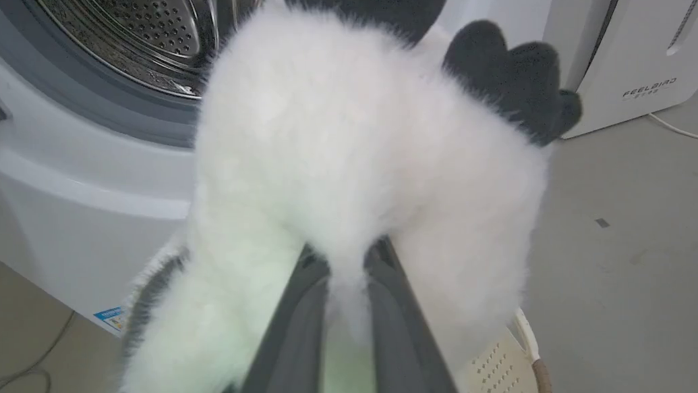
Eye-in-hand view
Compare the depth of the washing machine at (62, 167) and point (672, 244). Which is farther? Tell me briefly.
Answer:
Point (672, 244).
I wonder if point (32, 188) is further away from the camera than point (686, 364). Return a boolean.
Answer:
False
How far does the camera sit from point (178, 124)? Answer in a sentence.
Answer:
The depth is 32.0 centimetres.
